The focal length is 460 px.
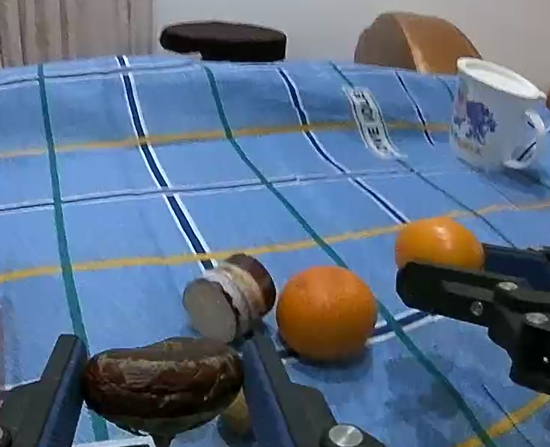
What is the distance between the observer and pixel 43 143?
344 mm

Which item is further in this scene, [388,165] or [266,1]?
[266,1]

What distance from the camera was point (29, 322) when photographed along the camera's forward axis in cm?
19.4

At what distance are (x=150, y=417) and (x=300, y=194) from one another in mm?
255

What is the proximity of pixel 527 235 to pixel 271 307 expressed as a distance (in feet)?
0.831

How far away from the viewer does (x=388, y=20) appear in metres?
1.564

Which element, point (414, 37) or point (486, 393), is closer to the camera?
point (486, 393)

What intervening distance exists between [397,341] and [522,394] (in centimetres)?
7.6

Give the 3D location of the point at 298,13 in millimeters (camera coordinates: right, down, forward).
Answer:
(181, -1179, 2414)

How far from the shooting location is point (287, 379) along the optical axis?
101 millimetres

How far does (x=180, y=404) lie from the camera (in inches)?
4.00

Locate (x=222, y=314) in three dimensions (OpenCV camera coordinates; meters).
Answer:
(-0.023, 0.040, 0.199)

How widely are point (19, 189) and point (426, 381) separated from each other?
0.294 meters

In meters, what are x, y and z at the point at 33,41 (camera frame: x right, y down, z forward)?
(-0.845, -0.680, 1.402)

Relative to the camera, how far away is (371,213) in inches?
13.06

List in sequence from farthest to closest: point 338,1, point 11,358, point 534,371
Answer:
1. point 338,1
2. point 11,358
3. point 534,371

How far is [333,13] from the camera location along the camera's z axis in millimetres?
2397

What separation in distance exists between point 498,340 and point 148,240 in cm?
20.2

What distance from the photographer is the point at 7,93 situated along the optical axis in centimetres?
34.3

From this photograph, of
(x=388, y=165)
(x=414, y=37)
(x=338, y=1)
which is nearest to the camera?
(x=388, y=165)

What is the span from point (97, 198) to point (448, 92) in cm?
43.8

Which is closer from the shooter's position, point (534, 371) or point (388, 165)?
point (534, 371)

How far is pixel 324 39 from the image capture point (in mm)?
2478
